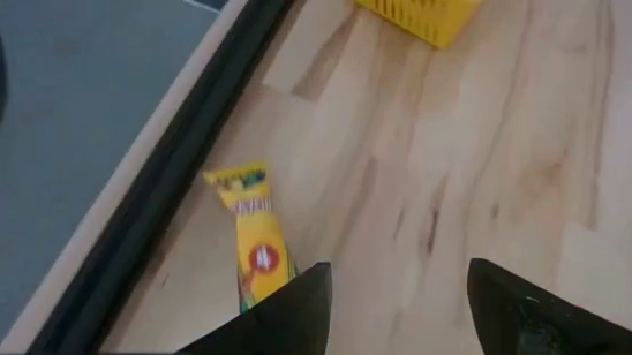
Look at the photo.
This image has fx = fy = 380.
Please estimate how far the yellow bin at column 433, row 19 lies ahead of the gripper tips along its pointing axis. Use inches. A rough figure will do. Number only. 7
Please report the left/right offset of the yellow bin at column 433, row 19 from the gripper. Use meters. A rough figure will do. 0.03 to the right
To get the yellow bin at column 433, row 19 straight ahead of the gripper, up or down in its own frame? up
